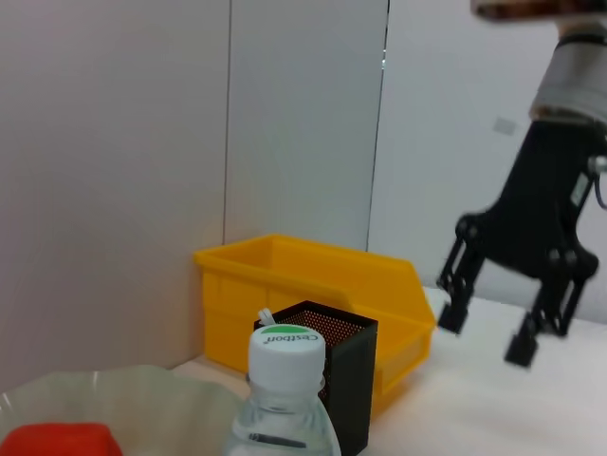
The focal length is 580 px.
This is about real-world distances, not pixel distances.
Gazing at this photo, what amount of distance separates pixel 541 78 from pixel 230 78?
482mm

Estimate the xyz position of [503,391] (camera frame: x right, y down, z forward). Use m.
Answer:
(0.209, 0.164, 0.593)

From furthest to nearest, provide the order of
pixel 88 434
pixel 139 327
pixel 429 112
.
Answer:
1. pixel 429 112
2. pixel 139 327
3. pixel 88 434

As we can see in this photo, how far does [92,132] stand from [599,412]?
529 millimetres

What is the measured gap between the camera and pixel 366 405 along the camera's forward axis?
0.466m

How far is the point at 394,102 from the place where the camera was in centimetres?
93.4

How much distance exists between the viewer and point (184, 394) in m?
0.457

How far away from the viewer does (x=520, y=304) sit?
0.899 m

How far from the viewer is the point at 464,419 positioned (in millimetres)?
535

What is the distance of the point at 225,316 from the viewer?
0.590 m

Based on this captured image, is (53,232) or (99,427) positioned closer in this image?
(99,427)

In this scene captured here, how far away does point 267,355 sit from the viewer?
8.91 inches

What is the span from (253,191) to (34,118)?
28.8 cm

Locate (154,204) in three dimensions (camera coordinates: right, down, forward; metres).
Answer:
(-0.133, -0.024, 0.537)

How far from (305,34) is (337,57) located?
0.300 ft

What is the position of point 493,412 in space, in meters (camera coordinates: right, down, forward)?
(0.185, 0.172, 0.550)

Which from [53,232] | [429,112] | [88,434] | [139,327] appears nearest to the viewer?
[88,434]

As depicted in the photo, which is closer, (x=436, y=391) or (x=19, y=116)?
(x=19, y=116)

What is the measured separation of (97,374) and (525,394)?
41.4 cm

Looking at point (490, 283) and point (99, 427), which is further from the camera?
point (490, 283)

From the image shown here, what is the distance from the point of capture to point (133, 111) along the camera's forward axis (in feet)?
1.635

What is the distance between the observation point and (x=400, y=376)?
0.546m

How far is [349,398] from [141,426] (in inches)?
6.43
